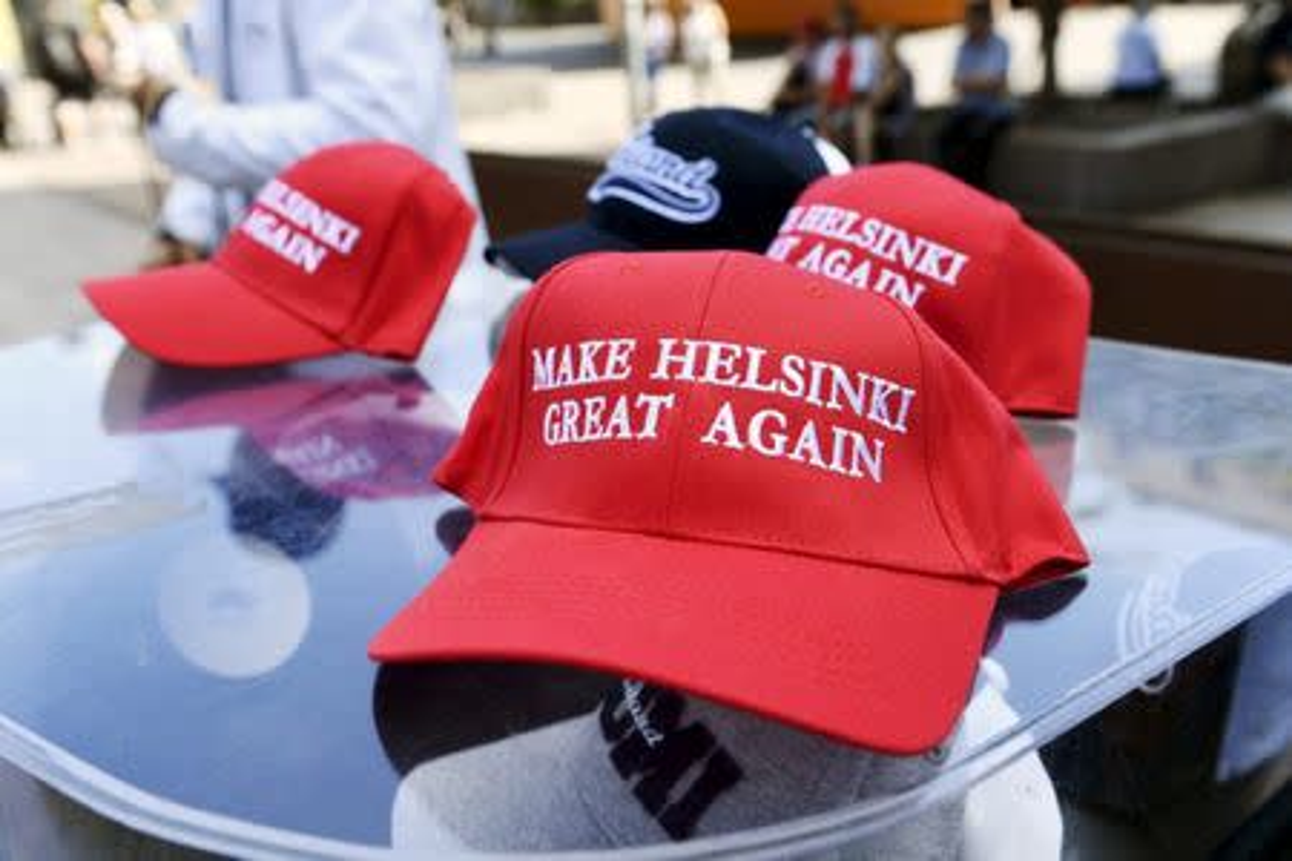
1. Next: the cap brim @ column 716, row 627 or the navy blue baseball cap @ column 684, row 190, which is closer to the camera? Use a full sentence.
Looking at the cap brim @ column 716, row 627 and the navy blue baseball cap @ column 684, row 190, the camera sits closer to the cap brim.
